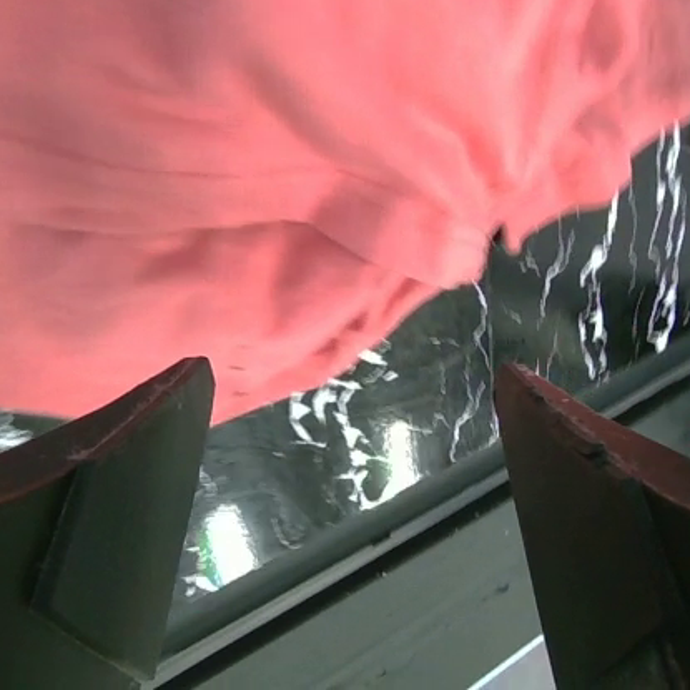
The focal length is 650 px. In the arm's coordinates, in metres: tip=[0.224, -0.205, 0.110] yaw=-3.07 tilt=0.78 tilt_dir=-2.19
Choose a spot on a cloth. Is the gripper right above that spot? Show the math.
Cloth: pixel (17, 183)
Spot straight below the gripper: (235, 302)
Offset right in the picture ≈ -0.058 m
Offset up in the picture ≈ 0.041 m
Picture right, in the arm's axes = (cos(yaw), sin(yaw)) = (cos(-3.07), sin(-3.07)) = (-0.997, -0.072)
Picture up, in the arm's axes = (-sin(yaw), cos(yaw)) = (0.072, -0.997)
Move = offset right * picture right + offset up * picture up = -0.058 * (-0.997, -0.072) + 0.041 * (0.072, -0.997) = (0.061, -0.037) m
Target = tip + move = (0.224, -0.205) + (0.061, -0.037) = (0.285, -0.242) m
Distance to move = sqrt(0.061^2 + (-0.037)^2) = 0.071 m
Lined up (within 0.02 m)? 0.071 >= 0.02, so no
